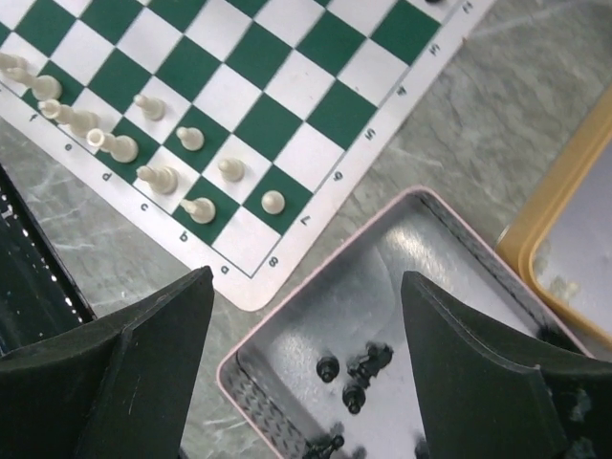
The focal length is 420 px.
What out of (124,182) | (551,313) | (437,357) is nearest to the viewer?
(437,357)

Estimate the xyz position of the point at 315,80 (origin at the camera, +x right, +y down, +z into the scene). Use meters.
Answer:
(0.007, -0.105, 0.292)

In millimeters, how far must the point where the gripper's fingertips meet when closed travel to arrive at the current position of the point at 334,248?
141

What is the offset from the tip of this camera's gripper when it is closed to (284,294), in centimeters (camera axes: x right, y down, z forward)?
(-1.5, 2.7, 14.3)

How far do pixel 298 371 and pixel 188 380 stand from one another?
0.578ft

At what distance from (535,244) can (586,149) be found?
2.57 inches

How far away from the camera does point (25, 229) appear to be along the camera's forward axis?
12.43 inches

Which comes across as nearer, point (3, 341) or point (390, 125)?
point (390, 125)

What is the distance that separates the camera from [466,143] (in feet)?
0.92

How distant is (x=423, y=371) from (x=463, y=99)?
224mm

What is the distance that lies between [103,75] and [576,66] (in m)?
0.34

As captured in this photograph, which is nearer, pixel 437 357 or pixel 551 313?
pixel 437 357

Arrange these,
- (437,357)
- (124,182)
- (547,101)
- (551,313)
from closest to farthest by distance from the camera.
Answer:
(437,357) < (551,313) < (547,101) < (124,182)

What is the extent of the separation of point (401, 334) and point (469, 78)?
18.2 centimetres

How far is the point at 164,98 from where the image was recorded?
0.30m

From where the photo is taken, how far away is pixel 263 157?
0.967ft

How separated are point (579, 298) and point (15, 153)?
41.6 centimetres

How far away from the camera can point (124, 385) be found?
8.5cm

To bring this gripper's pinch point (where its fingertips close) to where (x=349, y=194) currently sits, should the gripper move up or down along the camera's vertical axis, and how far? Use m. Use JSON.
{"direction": "up", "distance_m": 0.042}

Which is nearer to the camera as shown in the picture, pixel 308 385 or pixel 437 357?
pixel 437 357

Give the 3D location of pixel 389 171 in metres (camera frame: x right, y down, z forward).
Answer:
(0.058, -0.040, 0.286)

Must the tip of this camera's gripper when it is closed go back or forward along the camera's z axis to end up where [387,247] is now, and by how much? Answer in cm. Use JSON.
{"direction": "forward", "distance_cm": 13.3}

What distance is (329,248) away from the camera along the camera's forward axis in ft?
0.95

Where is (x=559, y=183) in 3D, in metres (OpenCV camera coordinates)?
(0.150, -0.027, 0.238)

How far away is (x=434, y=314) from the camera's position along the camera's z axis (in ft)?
0.34

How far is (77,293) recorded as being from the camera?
31.5 centimetres

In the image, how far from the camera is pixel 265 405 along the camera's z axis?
0.28 m
